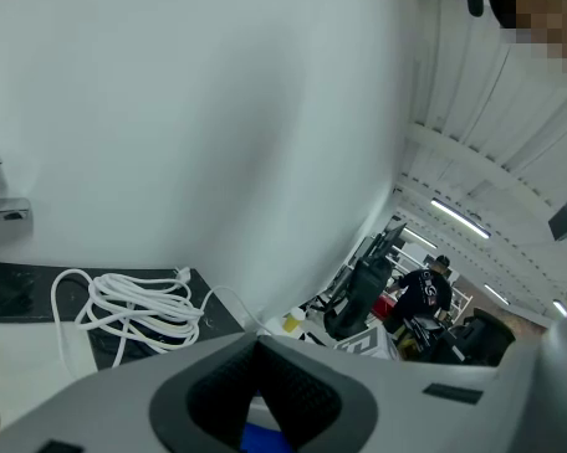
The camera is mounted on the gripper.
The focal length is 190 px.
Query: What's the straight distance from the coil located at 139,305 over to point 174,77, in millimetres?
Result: 414 mm
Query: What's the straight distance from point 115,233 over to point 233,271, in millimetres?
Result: 484 mm
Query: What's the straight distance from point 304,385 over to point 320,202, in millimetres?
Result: 1028 mm
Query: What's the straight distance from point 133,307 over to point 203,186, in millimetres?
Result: 296 mm
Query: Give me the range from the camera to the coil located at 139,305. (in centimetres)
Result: 26.0 cm
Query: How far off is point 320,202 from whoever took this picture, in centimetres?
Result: 105.2 cm
